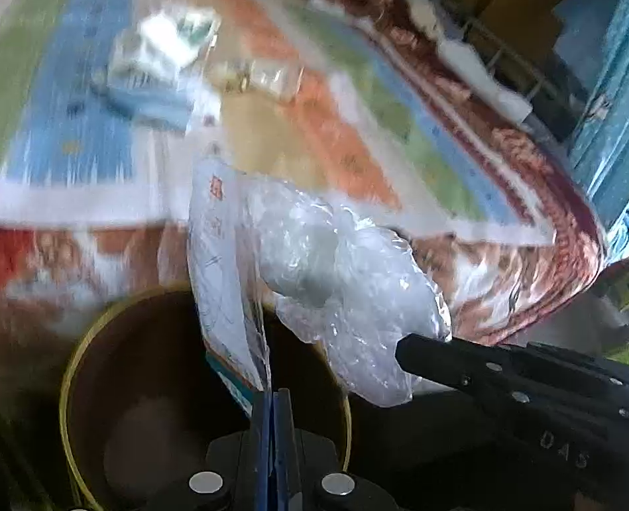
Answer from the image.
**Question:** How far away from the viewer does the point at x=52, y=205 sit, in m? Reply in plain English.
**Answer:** Depth: 0.273m.

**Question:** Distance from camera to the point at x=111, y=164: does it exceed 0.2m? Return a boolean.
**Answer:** True

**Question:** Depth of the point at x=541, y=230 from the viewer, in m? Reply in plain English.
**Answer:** The point at x=541, y=230 sits about 0.677m away.

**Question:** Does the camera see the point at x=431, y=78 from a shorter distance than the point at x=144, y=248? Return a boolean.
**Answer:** False

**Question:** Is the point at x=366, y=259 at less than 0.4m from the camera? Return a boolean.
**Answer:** True

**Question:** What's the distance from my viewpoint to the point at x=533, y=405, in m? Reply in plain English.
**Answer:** Looks like 0.113m.

